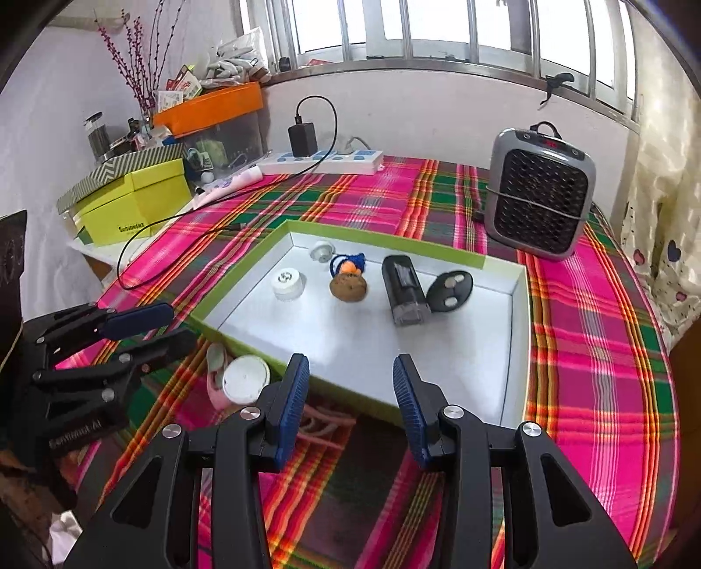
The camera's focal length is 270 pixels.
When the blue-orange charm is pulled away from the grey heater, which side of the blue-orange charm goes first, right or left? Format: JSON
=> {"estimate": "left"}
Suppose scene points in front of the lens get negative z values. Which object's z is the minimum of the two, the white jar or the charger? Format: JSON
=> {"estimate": "the charger"}
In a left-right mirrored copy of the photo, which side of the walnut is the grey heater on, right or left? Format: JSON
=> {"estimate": "left"}
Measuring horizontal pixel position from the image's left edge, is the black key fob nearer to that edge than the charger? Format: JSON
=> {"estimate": "no"}
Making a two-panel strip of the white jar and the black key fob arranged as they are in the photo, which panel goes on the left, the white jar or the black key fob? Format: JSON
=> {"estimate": "the white jar"}
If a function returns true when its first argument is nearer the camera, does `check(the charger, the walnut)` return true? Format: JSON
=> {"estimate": "no"}
